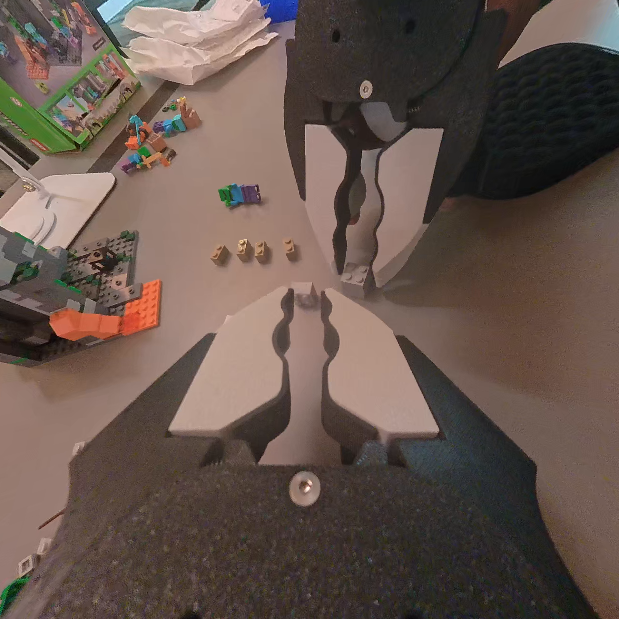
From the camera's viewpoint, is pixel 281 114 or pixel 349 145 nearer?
pixel 349 145

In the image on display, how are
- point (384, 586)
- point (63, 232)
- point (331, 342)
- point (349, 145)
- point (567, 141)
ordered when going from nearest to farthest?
point (384, 586)
point (331, 342)
point (349, 145)
point (567, 141)
point (63, 232)

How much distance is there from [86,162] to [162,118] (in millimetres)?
131

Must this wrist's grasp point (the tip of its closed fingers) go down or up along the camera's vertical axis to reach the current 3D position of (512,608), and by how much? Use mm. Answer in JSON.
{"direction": "down", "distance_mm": 52}

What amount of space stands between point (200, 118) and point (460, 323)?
42.8cm

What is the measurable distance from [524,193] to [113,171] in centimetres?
47.2

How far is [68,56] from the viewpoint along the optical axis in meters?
0.380

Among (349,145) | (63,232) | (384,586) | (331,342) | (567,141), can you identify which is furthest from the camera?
(63,232)

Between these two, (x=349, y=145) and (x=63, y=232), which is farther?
(x=63, y=232)

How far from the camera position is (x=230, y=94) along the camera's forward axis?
38.2 cm

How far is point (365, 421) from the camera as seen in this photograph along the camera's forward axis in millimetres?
65

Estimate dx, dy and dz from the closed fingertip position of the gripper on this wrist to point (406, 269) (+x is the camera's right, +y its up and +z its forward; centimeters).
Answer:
(7.3, 2.1, 5.0)

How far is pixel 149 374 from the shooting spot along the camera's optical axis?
7.97 inches

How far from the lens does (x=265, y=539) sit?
0.043 m

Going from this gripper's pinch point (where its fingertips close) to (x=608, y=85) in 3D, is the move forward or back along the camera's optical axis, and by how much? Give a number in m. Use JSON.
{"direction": "forward", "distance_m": 0.057}

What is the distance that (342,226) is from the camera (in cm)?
16.5

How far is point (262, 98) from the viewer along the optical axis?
1.166ft

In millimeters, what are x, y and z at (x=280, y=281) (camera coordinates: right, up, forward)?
(-24, 23, 215)

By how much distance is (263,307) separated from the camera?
10.8cm

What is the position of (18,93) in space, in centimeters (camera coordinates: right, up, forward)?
(-38.0, 28.2, 33.9)

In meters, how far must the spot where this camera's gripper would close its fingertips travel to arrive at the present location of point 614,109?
0.267

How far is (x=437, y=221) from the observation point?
207 millimetres

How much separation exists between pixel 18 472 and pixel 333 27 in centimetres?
33.4

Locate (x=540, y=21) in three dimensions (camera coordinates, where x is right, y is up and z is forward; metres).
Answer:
(0.257, 0.321, 0.290)

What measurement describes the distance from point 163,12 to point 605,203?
619 mm

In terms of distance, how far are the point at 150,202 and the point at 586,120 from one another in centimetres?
40.8

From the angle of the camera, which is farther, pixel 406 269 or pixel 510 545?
pixel 406 269
